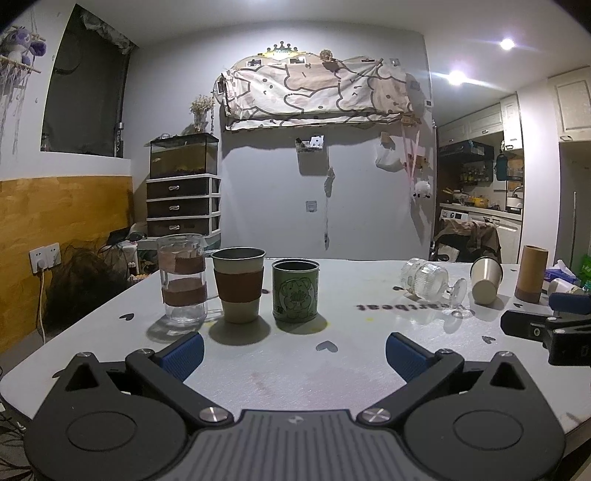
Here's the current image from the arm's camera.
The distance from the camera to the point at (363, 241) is 137.8 centimetres.
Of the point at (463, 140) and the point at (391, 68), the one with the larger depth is the point at (463, 140).
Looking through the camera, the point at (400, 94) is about 110.2 centimetres away.
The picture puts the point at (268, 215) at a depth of 136.9 centimetres.
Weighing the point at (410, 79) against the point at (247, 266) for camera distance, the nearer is the point at (247, 266).
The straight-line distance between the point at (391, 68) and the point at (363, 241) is 96.1 centimetres.
